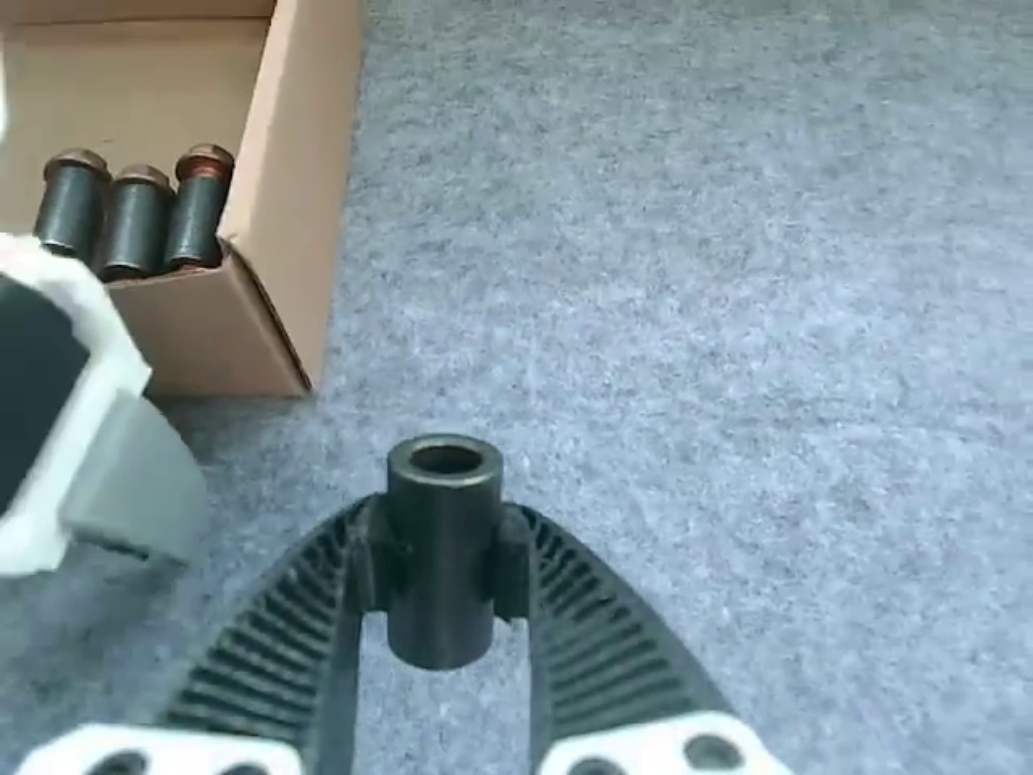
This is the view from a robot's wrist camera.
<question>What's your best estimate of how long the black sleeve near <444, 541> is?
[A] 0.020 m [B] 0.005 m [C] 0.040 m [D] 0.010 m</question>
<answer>[C] 0.040 m</answer>
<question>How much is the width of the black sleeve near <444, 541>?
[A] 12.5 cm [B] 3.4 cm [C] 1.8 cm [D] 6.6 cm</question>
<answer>[C] 1.8 cm</answer>
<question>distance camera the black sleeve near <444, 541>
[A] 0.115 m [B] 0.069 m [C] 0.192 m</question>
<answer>[A] 0.115 m</answer>
